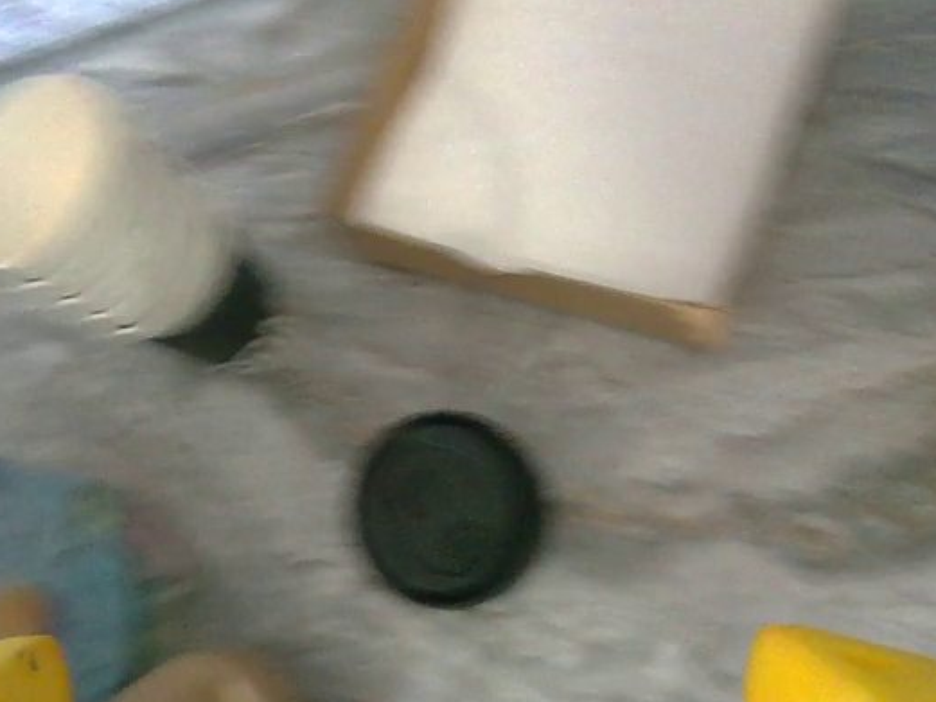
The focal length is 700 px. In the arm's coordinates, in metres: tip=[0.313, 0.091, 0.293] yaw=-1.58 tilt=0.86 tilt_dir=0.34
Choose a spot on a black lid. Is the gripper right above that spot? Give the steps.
Black lid: at (448, 508)
Going straight down, the gripper lands at: (619, 657)
Gap right in the picture ≈ -0.056 m
Gap up in the picture ≈ 0.061 m
Picture right, in the arm's axes = (cos(yaw), sin(yaw)) = (cos(-1.58), sin(-1.58)) = (-0.009, -1.000)
Picture up, in the arm's axes = (-sin(yaw), cos(yaw)) = (1.000, -0.009)
Move = gap right × picture right + gap up × picture up = -0.056 × (-0.009, -1.000) + 0.061 × (1.000, -0.009) = (0.062, 0.055) m
New position = tip + move = (0.313, 0.091) + (0.062, 0.055) = (0.375, 0.146) m
Distance to move = √(0.062² + 0.055²) = 0.083 m
Lined up (within 0.02 m)? 0.083 ≥ 0.02, so no
